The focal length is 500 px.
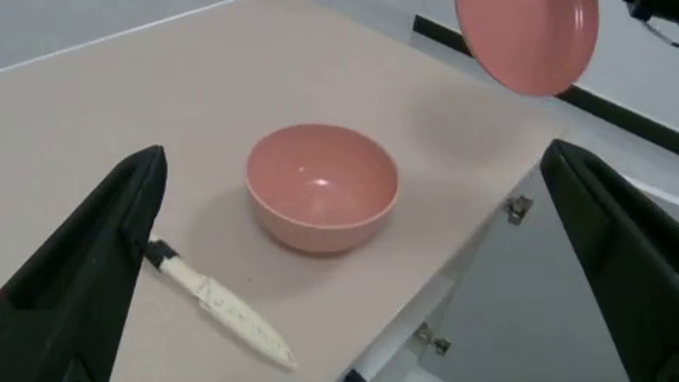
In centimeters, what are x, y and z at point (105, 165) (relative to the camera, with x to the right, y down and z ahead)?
(-26.1, -2.8, 54.0)

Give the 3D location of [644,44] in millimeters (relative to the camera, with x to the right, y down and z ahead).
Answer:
(1039, -499, 1721)

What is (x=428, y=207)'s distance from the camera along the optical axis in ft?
1.83

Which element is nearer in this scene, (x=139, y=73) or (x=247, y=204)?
(x=247, y=204)

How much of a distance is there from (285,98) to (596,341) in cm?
65.8

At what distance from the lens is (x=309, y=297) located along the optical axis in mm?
447

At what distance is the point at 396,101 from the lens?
2.353ft

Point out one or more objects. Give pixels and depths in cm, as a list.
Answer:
- bowl (321, 187): 53.2 cm
- plate (525, 2): 50.9 cm

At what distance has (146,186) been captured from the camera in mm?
109

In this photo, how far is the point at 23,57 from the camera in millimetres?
662

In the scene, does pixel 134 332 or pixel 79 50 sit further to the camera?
pixel 79 50

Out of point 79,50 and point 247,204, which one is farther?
point 79,50

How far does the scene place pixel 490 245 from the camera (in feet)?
2.79

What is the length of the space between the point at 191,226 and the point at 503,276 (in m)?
0.59

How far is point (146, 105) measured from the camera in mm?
633

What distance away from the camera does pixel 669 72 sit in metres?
1.73

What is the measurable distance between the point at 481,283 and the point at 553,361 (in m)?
0.20

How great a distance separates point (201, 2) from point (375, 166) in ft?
1.72
